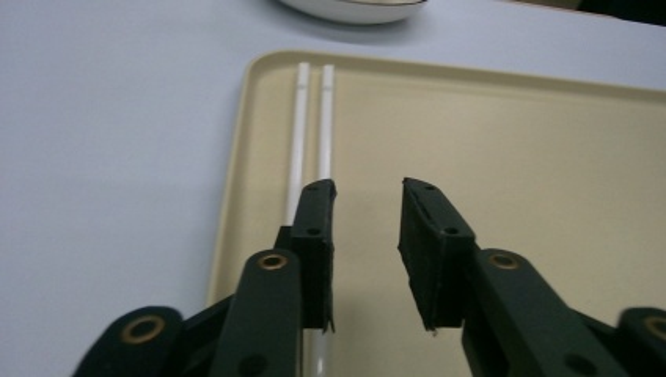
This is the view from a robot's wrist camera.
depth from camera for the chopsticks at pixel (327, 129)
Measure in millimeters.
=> 197 mm.
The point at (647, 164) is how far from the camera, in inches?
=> 9.1 in.
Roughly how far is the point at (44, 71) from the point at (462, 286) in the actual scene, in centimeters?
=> 24.9 cm.
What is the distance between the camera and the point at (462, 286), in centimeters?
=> 7.6 cm.
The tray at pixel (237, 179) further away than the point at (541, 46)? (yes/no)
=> No.
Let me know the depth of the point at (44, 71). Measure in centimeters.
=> 19.7 cm.
